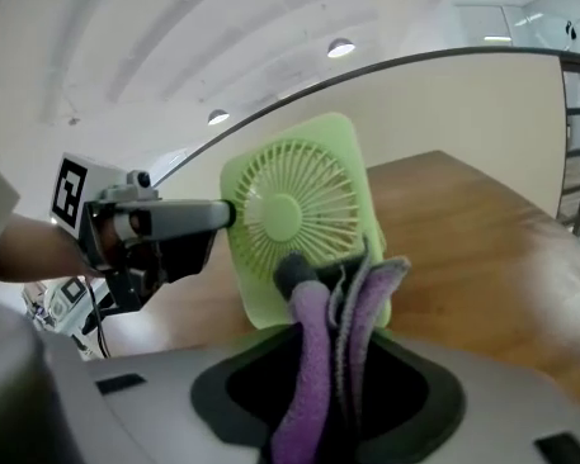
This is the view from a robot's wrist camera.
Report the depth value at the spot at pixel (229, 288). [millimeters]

296 mm

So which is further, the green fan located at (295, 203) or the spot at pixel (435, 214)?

the spot at pixel (435, 214)

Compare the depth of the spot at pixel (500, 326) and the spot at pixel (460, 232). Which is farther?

the spot at pixel (460, 232)

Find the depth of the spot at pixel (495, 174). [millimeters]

362 mm

